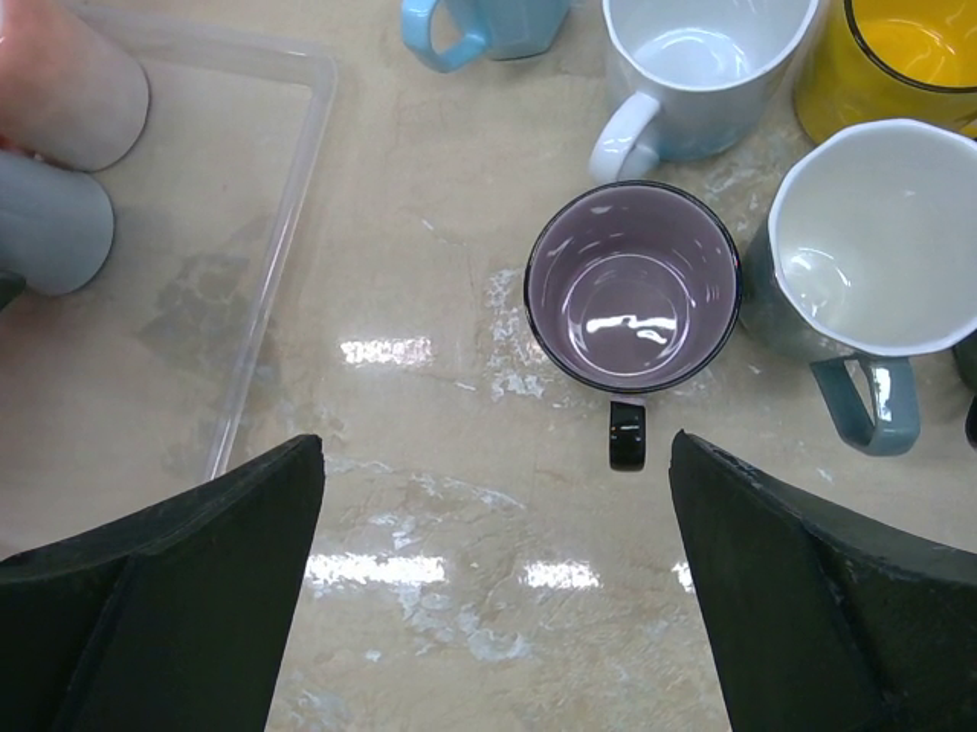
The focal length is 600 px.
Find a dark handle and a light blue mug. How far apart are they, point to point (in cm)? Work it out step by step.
Dark handle: at (626, 415), depth ≈ 25.5 cm
Light blue mug: at (499, 29), depth ≈ 31.1 cm
Difference in the image plane ≈ 20.5 cm
Depth difference = 31.1 − 25.5 = 5.6 cm
Total distance = √(difference in the image plane² + depth difference²) = √(20.5² + 5.6²) = 21.3 cm
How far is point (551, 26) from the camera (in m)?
0.322
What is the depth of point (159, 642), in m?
0.078
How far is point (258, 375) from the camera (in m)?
0.371
